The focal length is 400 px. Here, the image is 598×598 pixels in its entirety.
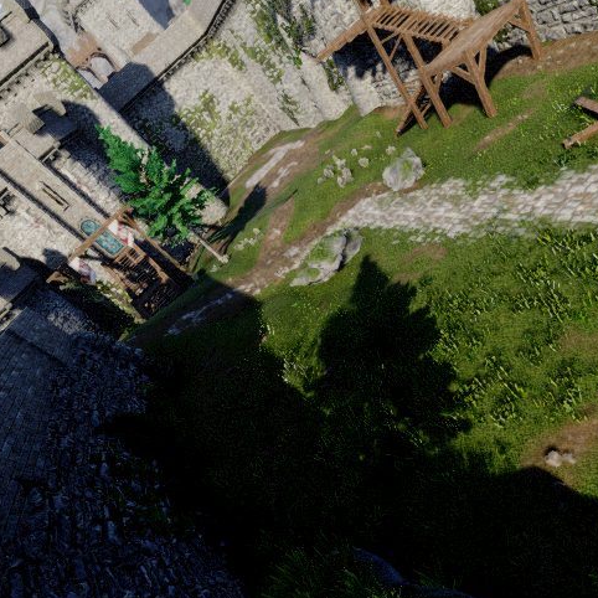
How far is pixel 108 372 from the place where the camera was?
630 inches

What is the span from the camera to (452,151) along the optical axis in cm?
1980

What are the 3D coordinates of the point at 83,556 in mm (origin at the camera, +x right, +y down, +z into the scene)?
(-3988, 4834, 7481)

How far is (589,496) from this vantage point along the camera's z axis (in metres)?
6.55

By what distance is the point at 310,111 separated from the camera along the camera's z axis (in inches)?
1800

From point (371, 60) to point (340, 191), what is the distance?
10.3 meters

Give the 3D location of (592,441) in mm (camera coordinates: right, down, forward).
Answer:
(5783, 2793, 7133)

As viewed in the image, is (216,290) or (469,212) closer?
(469,212)

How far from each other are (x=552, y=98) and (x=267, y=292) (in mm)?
16324

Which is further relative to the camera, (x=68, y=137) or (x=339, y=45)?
(x=68, y=137)

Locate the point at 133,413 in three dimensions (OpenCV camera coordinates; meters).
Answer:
(-5.60, 3.98, 13.91)

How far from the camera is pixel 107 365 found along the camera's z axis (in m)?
16.6

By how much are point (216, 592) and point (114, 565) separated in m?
2.12

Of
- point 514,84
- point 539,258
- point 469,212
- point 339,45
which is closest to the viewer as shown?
point 539,258

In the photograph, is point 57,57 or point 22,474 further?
point 57,57

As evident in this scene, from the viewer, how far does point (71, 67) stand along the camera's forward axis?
39.2 m

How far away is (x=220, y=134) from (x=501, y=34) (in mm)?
36890

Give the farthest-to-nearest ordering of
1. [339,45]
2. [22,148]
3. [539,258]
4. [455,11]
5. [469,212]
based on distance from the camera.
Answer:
[22,148] → [339,45] → [455,11] → [469,212] → [539,258]

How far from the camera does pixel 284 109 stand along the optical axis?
1949 inches

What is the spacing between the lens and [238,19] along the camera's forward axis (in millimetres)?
42803

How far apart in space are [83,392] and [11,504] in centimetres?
608

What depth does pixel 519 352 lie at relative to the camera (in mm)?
9565

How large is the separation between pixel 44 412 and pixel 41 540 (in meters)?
4.72
